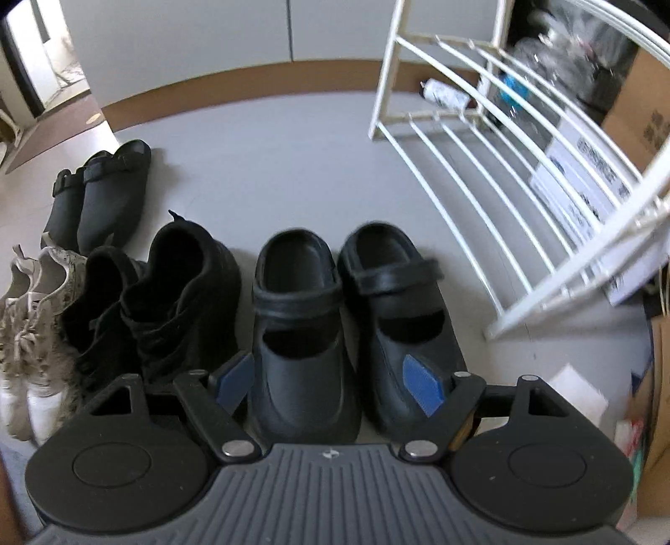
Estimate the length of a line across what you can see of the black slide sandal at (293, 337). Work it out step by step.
Actual size ≈ 8.7 cm
Opposite edges: (253, 338), (343, 336)
Apparent size = √((343 − 253)² + (338 − 336)²) = 90 px
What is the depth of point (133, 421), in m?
0.061
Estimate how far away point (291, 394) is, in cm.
26.6
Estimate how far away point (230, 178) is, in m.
0.493
